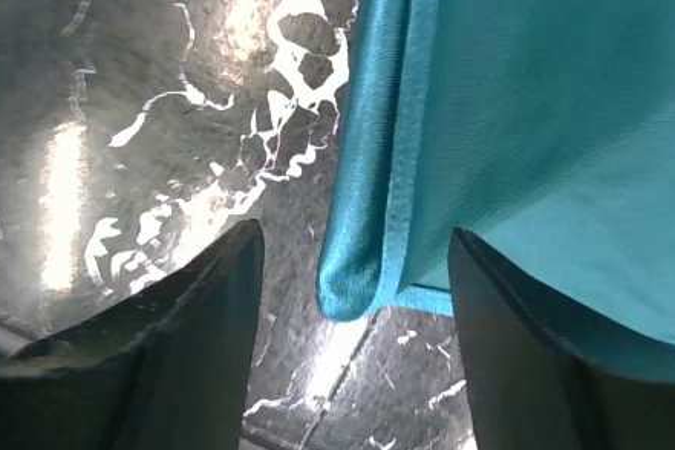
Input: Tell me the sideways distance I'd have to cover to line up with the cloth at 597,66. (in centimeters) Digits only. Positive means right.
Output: +6.2
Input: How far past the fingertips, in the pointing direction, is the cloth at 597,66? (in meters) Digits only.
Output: 0.032
